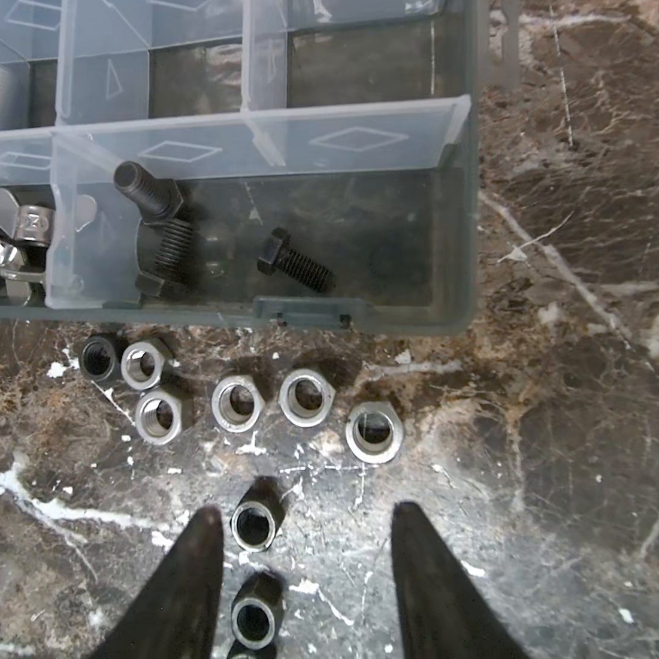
<question>The black nut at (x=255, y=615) doesn't move. Which direction in the frame, up or down, does the black screw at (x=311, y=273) have to travel to reach it?</question>
<answer>down</answer>
<question>Relative to the black nut, is the gripper on the right?</question>
<answer>yes</answer>
